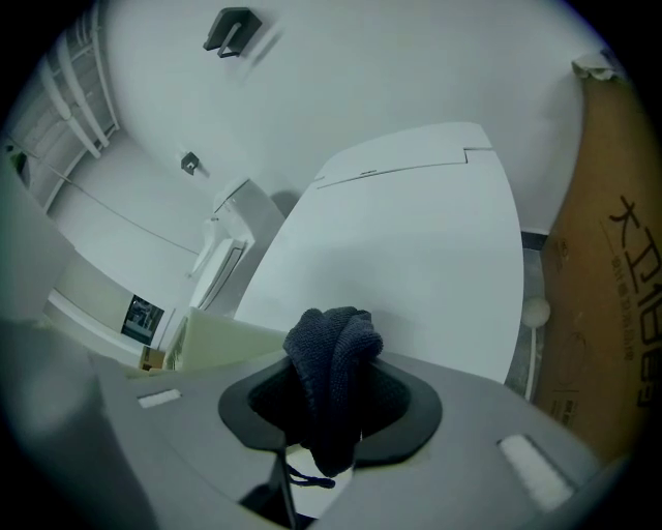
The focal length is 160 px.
what is distance of the bunched cloth seen at (334, 367) to the camera
I need it in millimeters. Just the number. 78
what is distance of the surface at (237, 195) to the camera
I need it in millimeters. Just the number. 615
Give an estimate of the distance between the surface at (237, 195) and the bunched cloth seen at (334, 367). I need it in millimeters. Just the number. 797
If you measured from the camera, would the surface at (239, 151) or the surface at (274, 135) be closer? surface at (274, 135)
what is distance of the surface at (189, 249) to the camera
I need it in millimeters. Just the number. 1768
Could you figure out which of the surface at (187, 267) and the surface at (286, 186) is farther away? surface at (187, 267)
Could you tell me how far apart the surface at (189, 249) and the surface at (258, 178) really are in millimeters? Just the number. 1810
